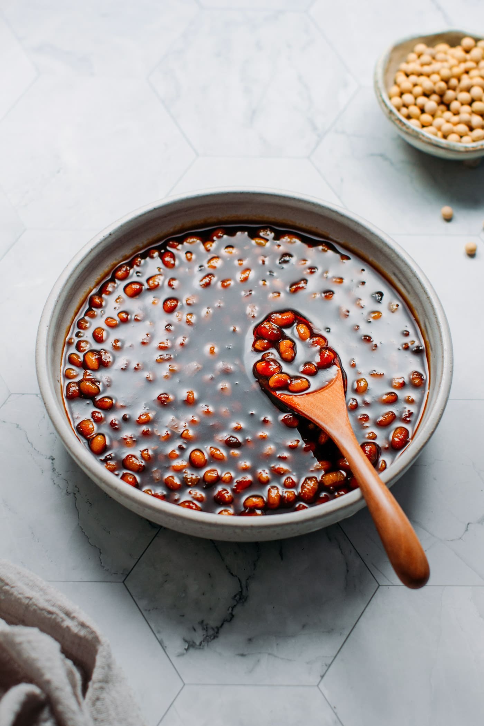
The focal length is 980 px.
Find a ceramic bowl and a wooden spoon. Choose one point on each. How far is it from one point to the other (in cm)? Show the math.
Ceramic bowl: pixel (222, 215), depth: about 55.1 cm
Wooden spoon: pixel (367, 478), depth: about 45.7 cm
Gap in the image plane: about 15.3 cm
Depth gap = 55.1 - 45.7 = 9.4 cm
Distance = sqrt(gap in the image plane^2 + depth gap^2) = sqrt(15.3^2 + 9.4^2) = 18.0 cm
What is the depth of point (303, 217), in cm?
54.7
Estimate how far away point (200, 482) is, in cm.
48.6
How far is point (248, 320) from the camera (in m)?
0.526
